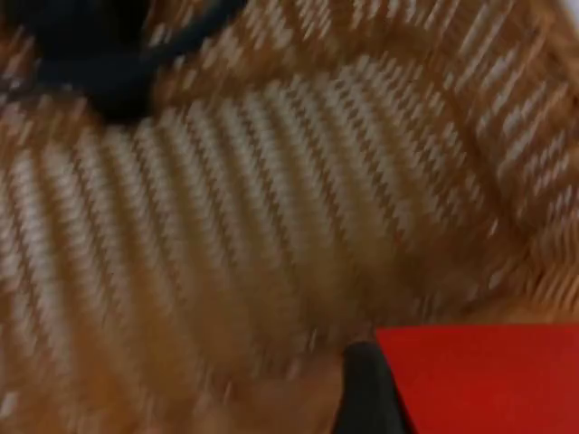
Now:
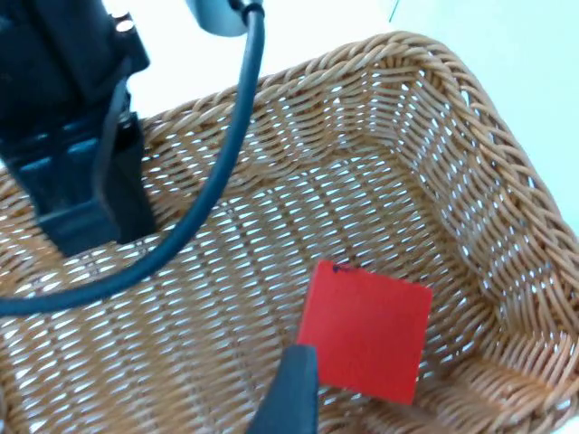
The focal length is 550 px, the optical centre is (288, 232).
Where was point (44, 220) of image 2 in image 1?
moved
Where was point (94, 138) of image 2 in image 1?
out of view
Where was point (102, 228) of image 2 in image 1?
moved
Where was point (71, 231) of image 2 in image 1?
moved
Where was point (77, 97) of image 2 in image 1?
out of view
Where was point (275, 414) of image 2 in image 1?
on the gripper
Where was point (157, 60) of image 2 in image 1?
out of view
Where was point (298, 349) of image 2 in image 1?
on the gripper
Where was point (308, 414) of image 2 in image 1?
on the gripper
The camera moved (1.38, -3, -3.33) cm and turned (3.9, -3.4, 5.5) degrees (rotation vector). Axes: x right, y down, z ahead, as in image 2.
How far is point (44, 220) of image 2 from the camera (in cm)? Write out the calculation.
Same point in image 1: it moved, so can't triangulate
Depth by eye ~ 19.0 cm
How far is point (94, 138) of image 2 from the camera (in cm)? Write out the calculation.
Same point in image 1: out of view, so can't triangulate
Depth by eye ~ 21.3 cm
